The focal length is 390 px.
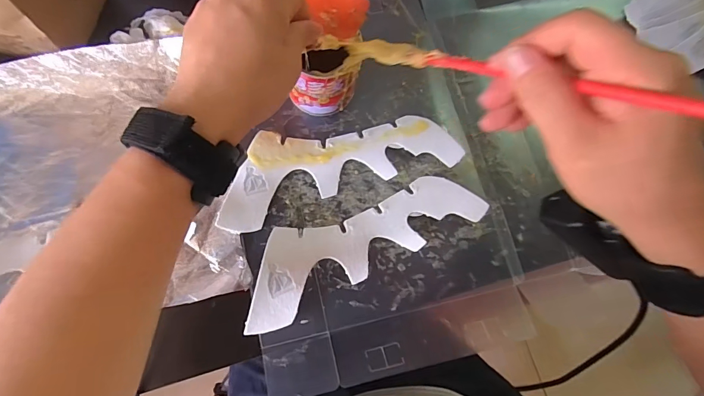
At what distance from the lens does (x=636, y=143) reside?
0.556ft

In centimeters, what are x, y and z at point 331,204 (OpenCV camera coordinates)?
(-1.9, 0.6, 34.8)

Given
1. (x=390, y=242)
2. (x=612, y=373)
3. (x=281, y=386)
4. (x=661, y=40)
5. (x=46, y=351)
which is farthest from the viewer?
(x=612, y=373)

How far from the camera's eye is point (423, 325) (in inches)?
12.94

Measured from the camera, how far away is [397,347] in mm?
318

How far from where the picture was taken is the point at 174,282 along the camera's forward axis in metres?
0.321

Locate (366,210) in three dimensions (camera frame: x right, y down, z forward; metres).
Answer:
(0.012, 0.011, 0.348)

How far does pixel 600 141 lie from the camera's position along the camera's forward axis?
0.577ft

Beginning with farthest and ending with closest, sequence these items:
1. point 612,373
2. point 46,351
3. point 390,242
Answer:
point 612,373 > point 390,242 > point 46,351

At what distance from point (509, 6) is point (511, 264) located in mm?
261

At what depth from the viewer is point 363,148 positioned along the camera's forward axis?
1.178ft

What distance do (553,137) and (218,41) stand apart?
0.175 meters

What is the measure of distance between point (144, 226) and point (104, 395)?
80mm

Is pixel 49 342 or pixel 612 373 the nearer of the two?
pixel 49 342

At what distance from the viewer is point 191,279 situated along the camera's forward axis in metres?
0.321

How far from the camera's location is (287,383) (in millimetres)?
304

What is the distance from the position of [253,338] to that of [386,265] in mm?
126

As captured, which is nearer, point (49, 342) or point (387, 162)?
point (49, 342)

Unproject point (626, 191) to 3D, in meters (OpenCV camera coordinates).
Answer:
(0.121, -0.003, 0.181)

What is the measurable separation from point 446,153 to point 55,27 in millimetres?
357

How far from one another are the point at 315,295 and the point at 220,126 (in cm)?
18.1

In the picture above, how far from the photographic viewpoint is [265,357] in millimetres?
312

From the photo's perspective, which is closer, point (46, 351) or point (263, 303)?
point (46, 351)
